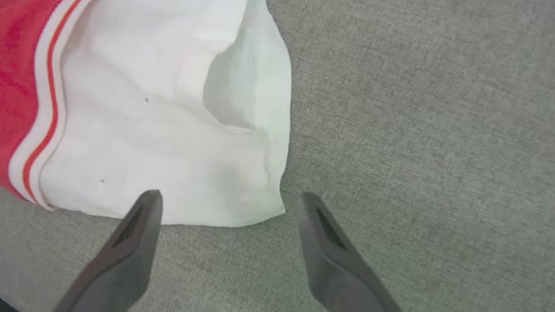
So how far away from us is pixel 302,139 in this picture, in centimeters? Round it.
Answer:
16 centimeters.
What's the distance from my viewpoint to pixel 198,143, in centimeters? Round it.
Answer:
15 centimeters.
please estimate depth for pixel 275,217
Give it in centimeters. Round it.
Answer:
16 centimeters.
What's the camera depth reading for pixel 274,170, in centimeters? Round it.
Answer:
15 centimeters.
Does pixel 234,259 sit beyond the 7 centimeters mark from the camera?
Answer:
Yes.
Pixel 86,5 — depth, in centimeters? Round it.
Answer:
14 centimeters.
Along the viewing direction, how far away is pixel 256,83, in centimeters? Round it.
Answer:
15 centimeters.
